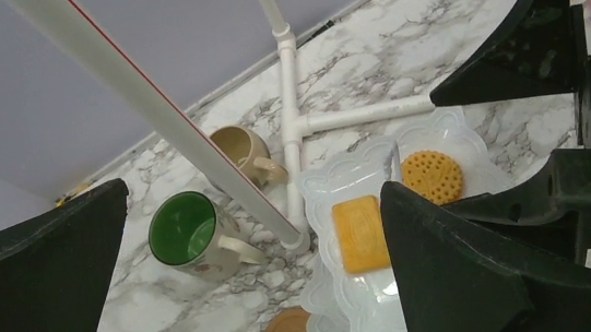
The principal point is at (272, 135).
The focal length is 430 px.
<question>Vector, fingertips to the round brown cookie, camera axes x right, y down, z forward, centimetres.</question>
<answer>(12.9, 1.1, 17.6)</answer>
<question>Taking the point where the gripper's fingers meet when closed as the origin, give the x, y, z location of the yellow rectangular biscuit in centimetres along the camera axes, x right, y down, z forward.</question>
<answer>(7.4, 4.5, 18.6)</answer>
